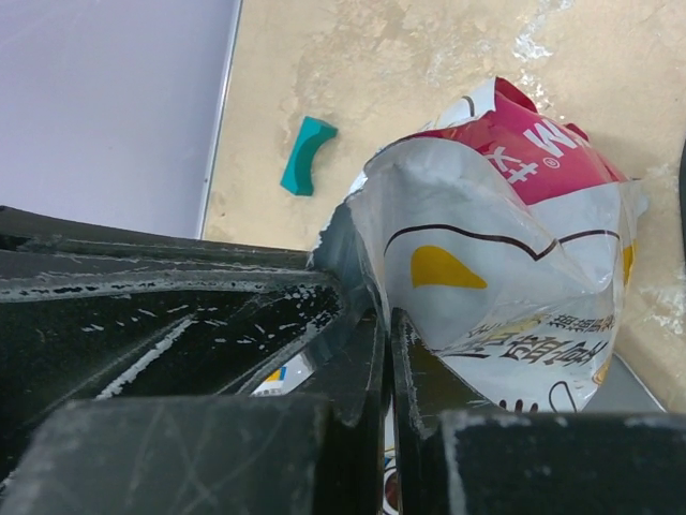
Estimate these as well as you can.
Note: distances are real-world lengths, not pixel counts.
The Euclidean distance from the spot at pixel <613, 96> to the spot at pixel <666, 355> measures 18.8 cm.
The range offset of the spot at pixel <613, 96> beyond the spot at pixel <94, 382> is 21.0 cm.
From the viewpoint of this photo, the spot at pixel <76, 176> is 54.3 cm away.
